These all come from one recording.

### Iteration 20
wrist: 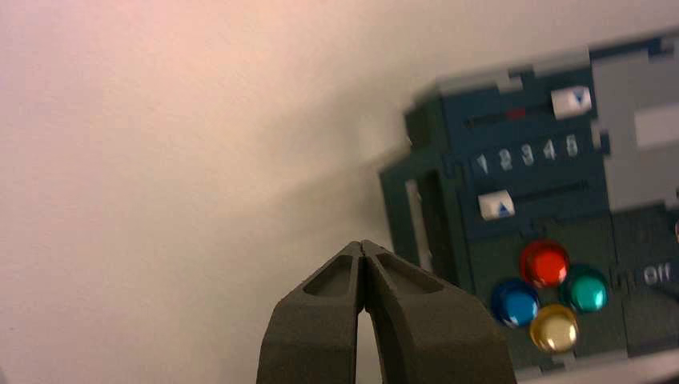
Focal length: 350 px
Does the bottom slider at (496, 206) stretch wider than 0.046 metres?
no

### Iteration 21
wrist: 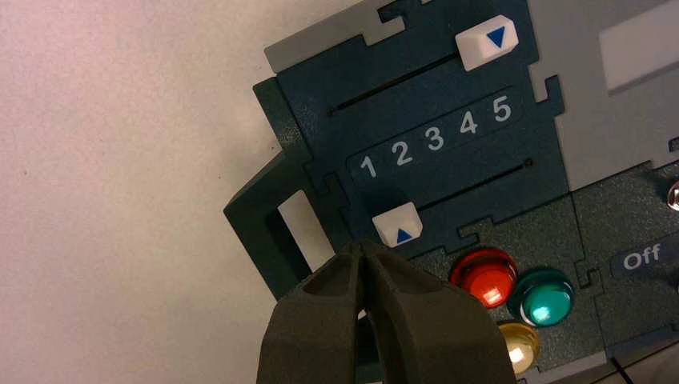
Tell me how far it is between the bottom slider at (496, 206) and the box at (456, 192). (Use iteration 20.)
0.029 metres
